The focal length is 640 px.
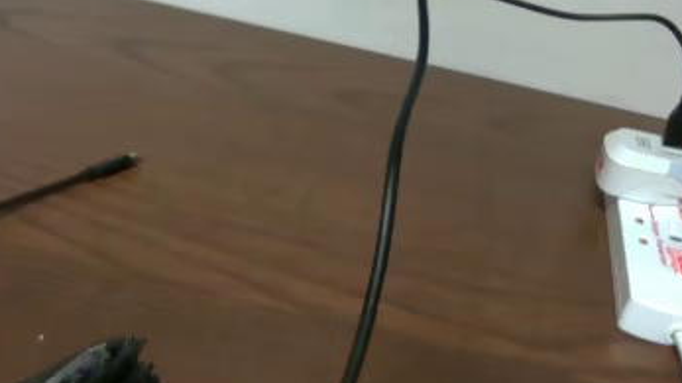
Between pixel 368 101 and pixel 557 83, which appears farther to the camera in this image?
pixel 557 83

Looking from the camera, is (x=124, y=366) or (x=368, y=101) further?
(x=368, y=101)

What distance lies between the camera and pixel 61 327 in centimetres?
32.0

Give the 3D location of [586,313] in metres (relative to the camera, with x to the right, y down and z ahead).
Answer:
(0.137, 0.068, 0.342)

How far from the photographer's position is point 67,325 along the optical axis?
321mm

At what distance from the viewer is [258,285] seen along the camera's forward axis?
348 mm

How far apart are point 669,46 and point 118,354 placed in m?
0.580

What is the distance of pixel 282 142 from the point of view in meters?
0.469

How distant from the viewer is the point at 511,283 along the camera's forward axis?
1.177 ft

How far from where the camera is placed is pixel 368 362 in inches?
12.19

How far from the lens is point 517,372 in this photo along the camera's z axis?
0.307 meters

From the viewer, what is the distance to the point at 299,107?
51.4 centimetres

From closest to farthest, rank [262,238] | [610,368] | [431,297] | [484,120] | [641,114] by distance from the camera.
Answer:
[610,368] → [431,297] → [262,238] → [484,120] → [641,114]

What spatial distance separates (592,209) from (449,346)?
0.175 m

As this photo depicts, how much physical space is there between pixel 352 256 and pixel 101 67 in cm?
29.5

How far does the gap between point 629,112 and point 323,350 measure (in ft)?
1.320

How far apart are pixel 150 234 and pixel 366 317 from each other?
0.435 ft

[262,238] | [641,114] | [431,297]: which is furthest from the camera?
[641,114]

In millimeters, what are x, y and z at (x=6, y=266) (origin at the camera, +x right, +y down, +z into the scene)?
(-164, 37, 351)

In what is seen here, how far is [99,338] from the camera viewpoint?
0.315m

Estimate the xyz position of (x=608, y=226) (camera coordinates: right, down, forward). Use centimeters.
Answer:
(17.8, 2.4, 40.4)

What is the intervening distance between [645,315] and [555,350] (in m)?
0.057

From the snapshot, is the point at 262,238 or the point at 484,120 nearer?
the point at 262,238
